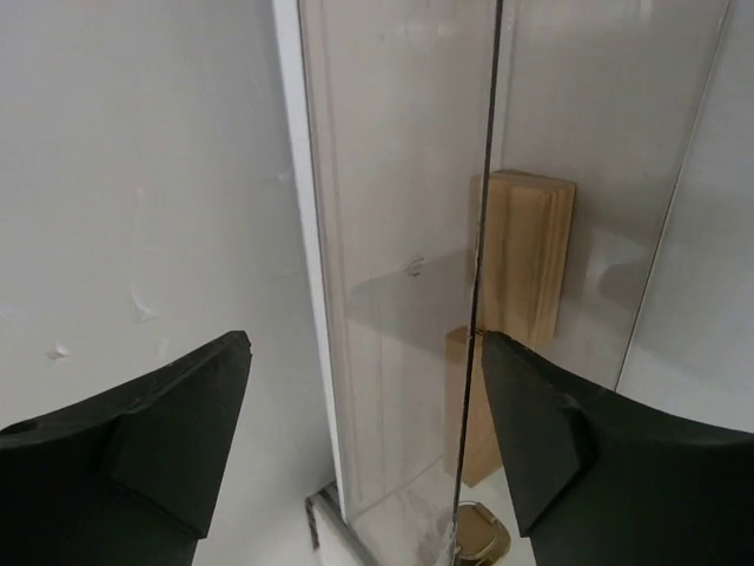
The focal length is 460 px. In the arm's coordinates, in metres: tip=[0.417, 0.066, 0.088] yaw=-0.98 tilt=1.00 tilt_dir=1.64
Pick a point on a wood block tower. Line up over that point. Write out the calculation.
Wood block tower: at (526, 260)
Where the gripper would land: (501, 285)
Error right in the picture: about 0.017 m
Error up in the picture: about 0.019 m
Picture right, in the arm's axes = (cos(yaw), sin(yaw)) = (cos(-0.98), sin(-0.98)) = (0.557, -0.830)
Picture up, in the arm's axes = (-sin(yaw), cos(yaw)) = (0.830, 0.557)
Move = error right * picture right + error up * picture up = 0.017 * (0.557, -0.830) + 0.019 * (0.830, 0.557) = (0.025, -0.004) m
Goal = tip + move = (0.417, 0.066) + (0.025, -0.004) = (0.442, 0.062) m
Distance to move = sqrt(0.025^2 + (-0.004)^2) = 0.025 m
Lined up already (within 0.02 m)? 0.025 >= 0.02, so no
